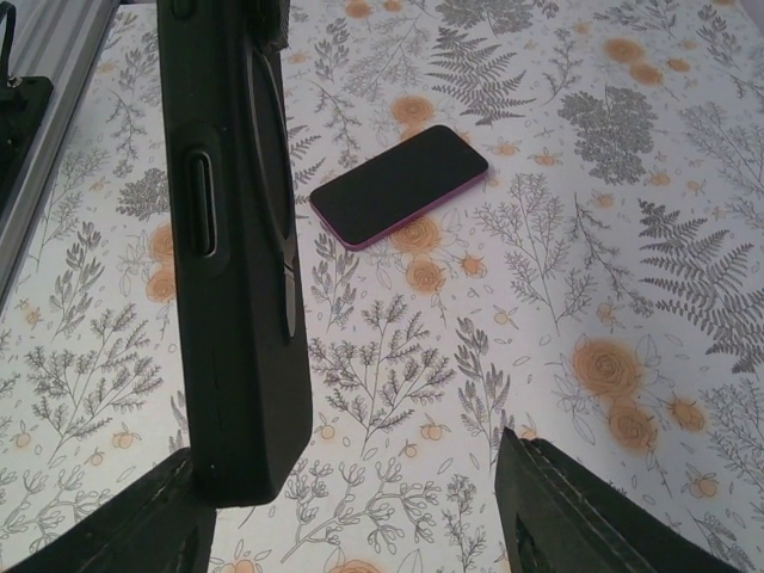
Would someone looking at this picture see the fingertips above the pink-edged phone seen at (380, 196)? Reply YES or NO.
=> NO
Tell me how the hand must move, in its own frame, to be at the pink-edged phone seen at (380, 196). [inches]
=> 0.4 inches to the right, 1.6 inches down and 13.7 inches forward
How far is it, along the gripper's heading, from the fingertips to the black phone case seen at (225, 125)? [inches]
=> 0.7 inches
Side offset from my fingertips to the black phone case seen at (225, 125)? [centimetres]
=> 2.5 centimetres to the left
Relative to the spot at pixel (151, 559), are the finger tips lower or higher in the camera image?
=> higher
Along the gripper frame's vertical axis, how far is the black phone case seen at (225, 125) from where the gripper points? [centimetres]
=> 6.0 centimetres up
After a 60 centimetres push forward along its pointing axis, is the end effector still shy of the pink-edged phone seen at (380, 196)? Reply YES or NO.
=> NO
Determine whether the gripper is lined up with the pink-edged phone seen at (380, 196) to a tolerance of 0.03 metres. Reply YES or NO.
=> NO
